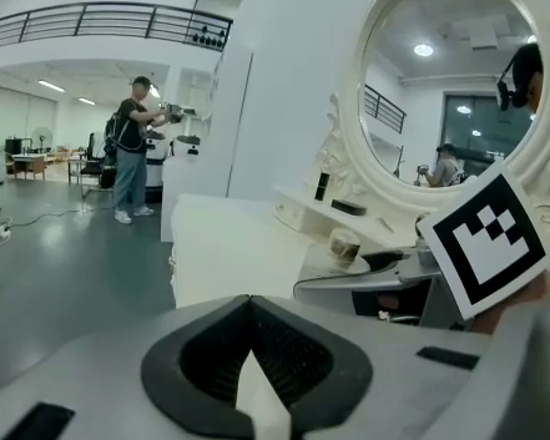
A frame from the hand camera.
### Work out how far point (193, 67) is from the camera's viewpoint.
~2469 mm

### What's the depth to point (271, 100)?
~1007 mm

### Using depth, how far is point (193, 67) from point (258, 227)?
~3575 mm

